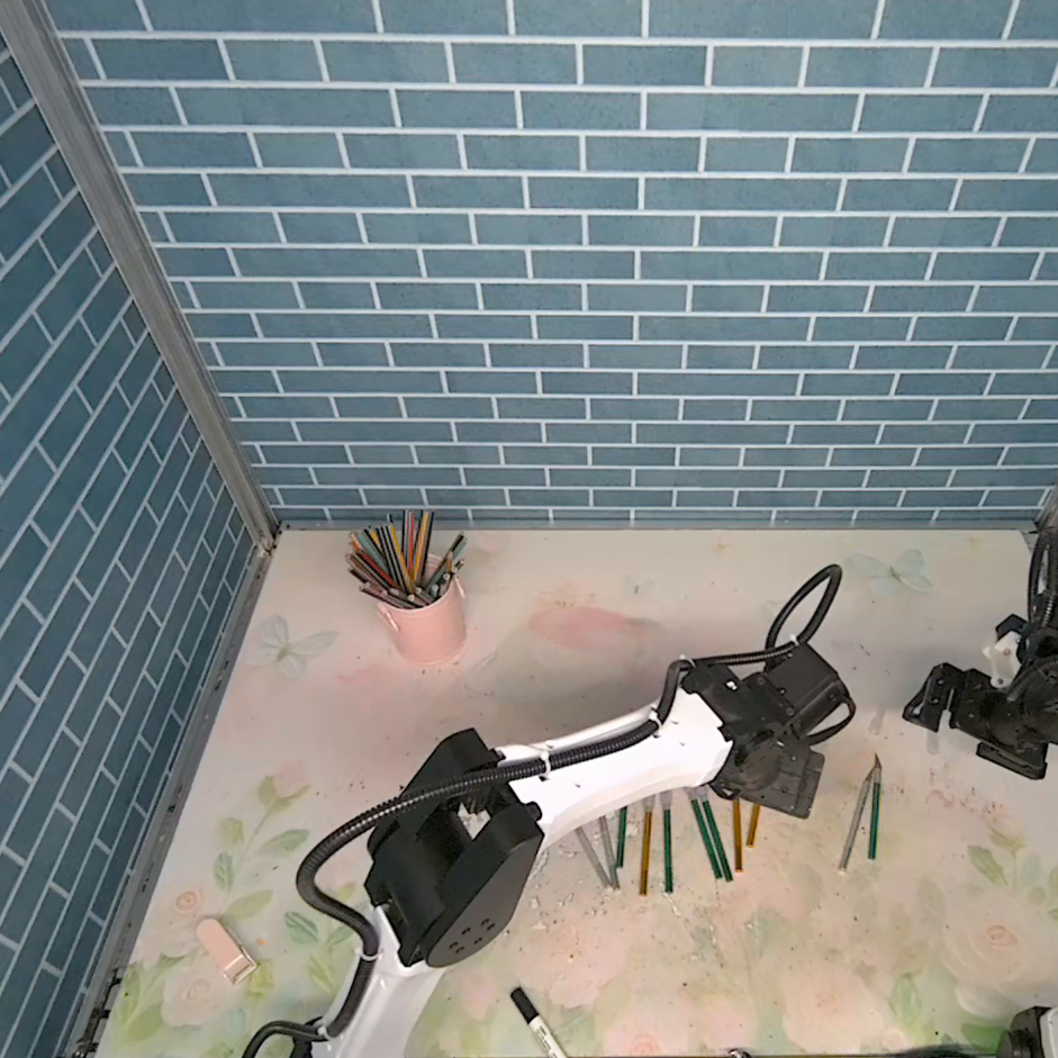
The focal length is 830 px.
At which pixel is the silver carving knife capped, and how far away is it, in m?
(848, 848), 0.919 m
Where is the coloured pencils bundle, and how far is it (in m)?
(391, 558), 1.000 m
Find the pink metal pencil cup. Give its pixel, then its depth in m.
(433, 632), 1.024 m
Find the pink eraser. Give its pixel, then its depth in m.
(232, 959), 0.815 m
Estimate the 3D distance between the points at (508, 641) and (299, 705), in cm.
27.5
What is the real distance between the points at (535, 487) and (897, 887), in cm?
71.9
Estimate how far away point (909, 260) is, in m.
0.953
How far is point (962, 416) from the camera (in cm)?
112.7
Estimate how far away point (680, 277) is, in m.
0.970
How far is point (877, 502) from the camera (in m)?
1.242
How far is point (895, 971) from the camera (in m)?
0.837
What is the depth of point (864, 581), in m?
1.178
